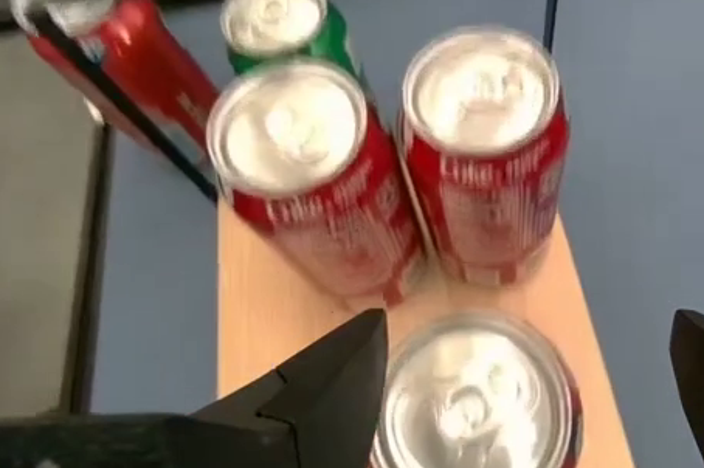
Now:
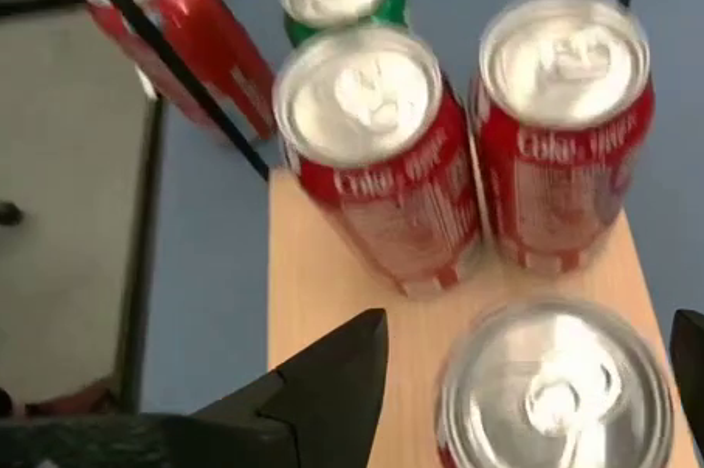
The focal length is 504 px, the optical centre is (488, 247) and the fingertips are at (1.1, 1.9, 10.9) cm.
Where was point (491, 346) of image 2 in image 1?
[415, 362]
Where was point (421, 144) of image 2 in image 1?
[347, 174]
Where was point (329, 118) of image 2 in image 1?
[260, 149]
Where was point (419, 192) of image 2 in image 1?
[350, 218]
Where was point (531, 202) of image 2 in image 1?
[461, 221]
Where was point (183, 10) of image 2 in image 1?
[125, 38]
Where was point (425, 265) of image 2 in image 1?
[367, 284]
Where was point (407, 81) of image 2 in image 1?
[335, 113]
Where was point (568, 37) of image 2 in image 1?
[484, 71]
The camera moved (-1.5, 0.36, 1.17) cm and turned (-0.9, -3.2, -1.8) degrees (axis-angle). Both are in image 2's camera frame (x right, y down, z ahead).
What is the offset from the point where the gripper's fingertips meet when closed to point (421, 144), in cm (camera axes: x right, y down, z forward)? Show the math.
Same point in image 1: (347, 174)
Lens distortion: small
Without the rotation = (347, 174) rotated by (0.9, 3.2, 1.8) degrees = (379, 163)
Parallax in x = 379 - 421 = -42 px
Pixels from centre = 379 - 488 = -109 px
Depth = (focal length * move right - pixels from centre * move ahead) / parallax = (504 * (-1.5) - (-109) * 1.17) / (-42) = (-756 - (-127.53)) / (-42) = -628.47 / (-42) = 15.0 cm
Right of the camera = (x - centre x) * depth / focal length = (421 - 488) * 15.0 / 504 = -2.0 cm
Down from the camera = (y - centre y) * depth / focal length = (144 - 247) * 15.0 / 504 = -3.1 cm
Offset = (right, down, depth) - fingertips = (-2.0, -3.1, 15.0) - (1.1, 1.9, 10.9) = (-3.1, -5.0, 4.1) cm
Between the fingers? no
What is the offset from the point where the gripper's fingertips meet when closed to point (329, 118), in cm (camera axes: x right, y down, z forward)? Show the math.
Same point in image 1: (260, 149)
Lens distortion: small
Without the rotation = (260, 149) rotated by (0.9, 3.2, 1.8) degrees = (296, 137)
Parallax in x = 296 - 329 = -33 px
Pixels from centre = 296 - 488 = -192 px
Depth = (focal length * move right - pixels from centre * move ahead) / parallax = (504 * (-1.5) - (-192) * 1.17) / (-33) = (-756 - (-224.64)) / (-33) = -531.36 / (-33) = 16.1 cm
Right of the camera = (x - centre x) * depth / focal length = (329 - 488) * 16.1 / 504 = -5.1 cm
Down from the camera = (y - centre y) * depth / focal length = (118 - 247) * 16.1 / 504 = -4.1 cm
Offset = (right, down, depth) - fingertips = (-5.1, -4.1, 16.1) - (1.1, 1.9, 10.9) = (-6.2, -6.0, 5.2) cm
Between the fingers? no
